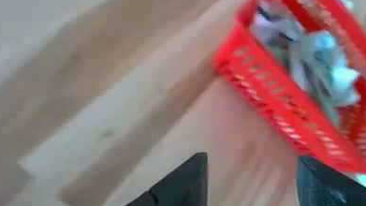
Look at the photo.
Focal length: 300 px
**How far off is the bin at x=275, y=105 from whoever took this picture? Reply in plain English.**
It's roughly 20.8cm from the lens.

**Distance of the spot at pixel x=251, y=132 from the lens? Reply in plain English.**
It's roughly 22.6cm from the lens.

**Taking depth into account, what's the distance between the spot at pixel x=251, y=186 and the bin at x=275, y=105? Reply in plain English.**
Looks like 6.0cm.

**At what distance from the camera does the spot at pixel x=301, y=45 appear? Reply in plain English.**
It's about 24.0cm away.

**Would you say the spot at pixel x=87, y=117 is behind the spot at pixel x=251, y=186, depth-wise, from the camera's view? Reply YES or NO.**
NO

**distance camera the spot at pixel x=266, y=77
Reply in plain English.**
It's roughly 19.4cm from the lens.

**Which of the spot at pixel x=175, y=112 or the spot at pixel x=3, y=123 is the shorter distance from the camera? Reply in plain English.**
Pretty sure it's the spot at pixel x=3, y=123.

